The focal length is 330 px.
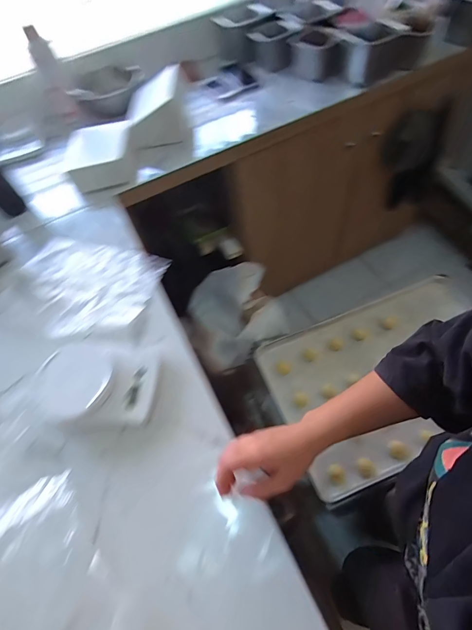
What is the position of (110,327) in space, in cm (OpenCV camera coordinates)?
(-21.7, 2.2, 57.4)

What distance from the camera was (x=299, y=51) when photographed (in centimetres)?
92.0

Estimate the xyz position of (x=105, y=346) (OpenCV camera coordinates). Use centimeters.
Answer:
(-21.6, 5.2, 54.7)

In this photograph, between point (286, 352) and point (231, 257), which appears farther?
point (231, 257)

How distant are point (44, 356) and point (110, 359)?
0.139 m

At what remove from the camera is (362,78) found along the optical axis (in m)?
0.950

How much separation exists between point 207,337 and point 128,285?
421 mm

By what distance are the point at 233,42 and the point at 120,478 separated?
48.92 inches

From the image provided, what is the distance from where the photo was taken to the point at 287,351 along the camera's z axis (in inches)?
34.36

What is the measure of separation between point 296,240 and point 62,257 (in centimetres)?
130.4

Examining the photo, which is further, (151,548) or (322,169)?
(322,169)

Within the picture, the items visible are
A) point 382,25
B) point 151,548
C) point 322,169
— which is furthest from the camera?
point 322,169

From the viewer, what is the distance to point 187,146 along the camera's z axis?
87.2cm

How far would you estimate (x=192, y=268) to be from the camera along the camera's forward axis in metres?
1.166

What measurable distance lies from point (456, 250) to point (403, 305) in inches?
30.53

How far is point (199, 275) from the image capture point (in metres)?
1.173

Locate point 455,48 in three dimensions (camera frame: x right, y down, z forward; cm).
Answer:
(72.9, -88.4, 109.9)

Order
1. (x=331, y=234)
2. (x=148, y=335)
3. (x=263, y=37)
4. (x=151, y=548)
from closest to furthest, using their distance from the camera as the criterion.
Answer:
(x=151, y=548) → (x=148, y=335) → (x=263, y=37) → (x=331, y=234)

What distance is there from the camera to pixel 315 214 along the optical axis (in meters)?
1.565

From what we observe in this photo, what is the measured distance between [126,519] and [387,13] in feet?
3.896

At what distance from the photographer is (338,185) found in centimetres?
134.0

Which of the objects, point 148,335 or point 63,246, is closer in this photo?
point 148,335

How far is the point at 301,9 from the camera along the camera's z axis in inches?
40.62
